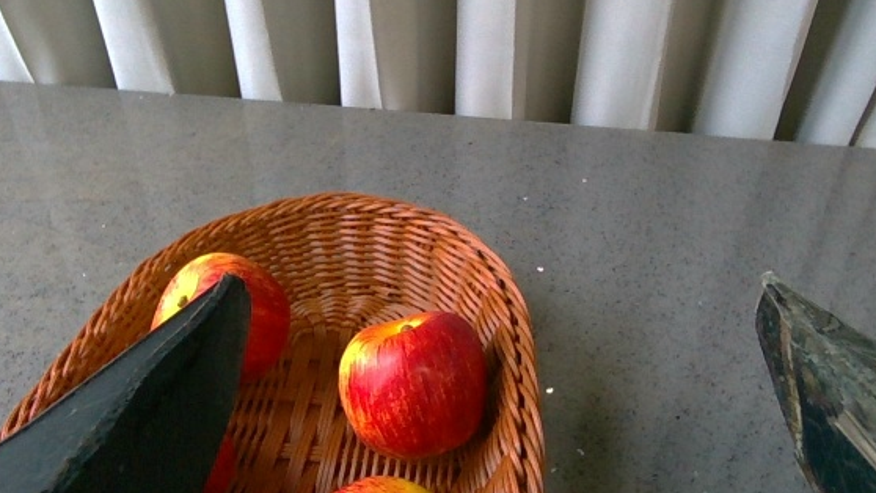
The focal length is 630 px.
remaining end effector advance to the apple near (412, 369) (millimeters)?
approx. 123 mm
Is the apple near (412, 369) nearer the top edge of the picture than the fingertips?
no
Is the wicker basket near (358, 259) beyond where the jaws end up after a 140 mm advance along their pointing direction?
yes
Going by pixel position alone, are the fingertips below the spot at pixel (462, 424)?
no
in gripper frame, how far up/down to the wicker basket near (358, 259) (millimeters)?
down by 205 mm
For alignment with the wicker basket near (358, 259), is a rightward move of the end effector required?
no
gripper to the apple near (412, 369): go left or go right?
left
